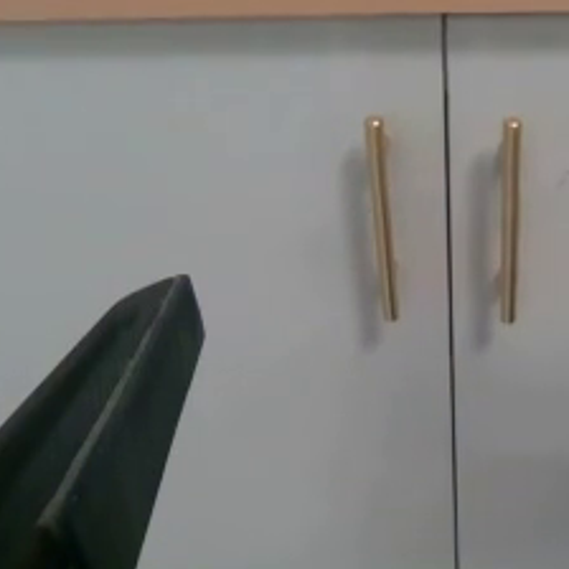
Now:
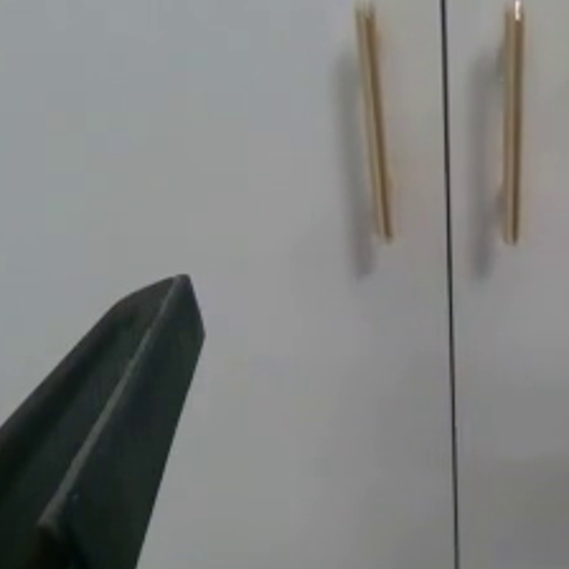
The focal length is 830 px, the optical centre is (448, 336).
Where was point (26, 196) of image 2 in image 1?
[55, 274]
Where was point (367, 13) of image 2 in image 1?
[376, 125]
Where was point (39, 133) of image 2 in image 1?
[68, 219]
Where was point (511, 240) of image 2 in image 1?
[509, 319]
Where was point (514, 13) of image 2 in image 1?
[511, 125]
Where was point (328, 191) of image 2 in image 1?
[338, 272]
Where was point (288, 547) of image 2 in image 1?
out of view
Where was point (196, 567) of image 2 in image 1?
out of view
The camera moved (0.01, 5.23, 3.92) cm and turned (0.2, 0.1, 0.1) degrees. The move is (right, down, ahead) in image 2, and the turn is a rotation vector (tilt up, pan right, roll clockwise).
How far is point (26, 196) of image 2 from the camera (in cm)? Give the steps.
Same point in image 1: (55, 274)
Lens distortion: small
Without the rotation = (55, 274) rotated by (-0.2, -0.1, -0.1) degrees = (53, 278)
Disparity in y = 278 - 196 = 82 px
Pixels from centre = 278 - 336 = -58 px
Depth = (focal length · move down - pixels from centre · move ahead) / disparity = (830 · 5.23 - (-58) · 3.92) / 82 = (4340.9 - (-227.36)) / 82 = 4568.26 / 82 = 55.7 cm
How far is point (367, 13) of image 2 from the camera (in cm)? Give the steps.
Same point in image 1: (376, 125)
Lens distortion: small
Without the rotation = (376, 125) rotated by (-0.2, -0.1, -0.1) degrees = (374, 128)
Disparity in y = 128 - 13 = 115 px
Pixels from centre = 128 - 336 = -208 px
Depth = (focal length · move down - pixels from centre · move ahead) / disparity = (830 · 5.23 - (-208) · 3.92) / 115 = (4340.9 - (-815.36)) / 115 = 5156.26 / 115 = 44.8 cm
